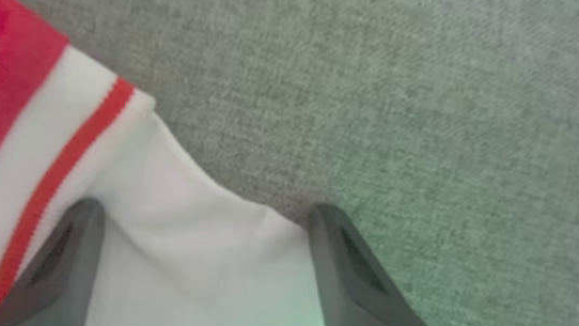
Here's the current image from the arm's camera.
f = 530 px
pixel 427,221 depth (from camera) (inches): 5
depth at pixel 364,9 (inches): 4
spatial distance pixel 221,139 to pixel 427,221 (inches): 2
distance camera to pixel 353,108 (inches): 4
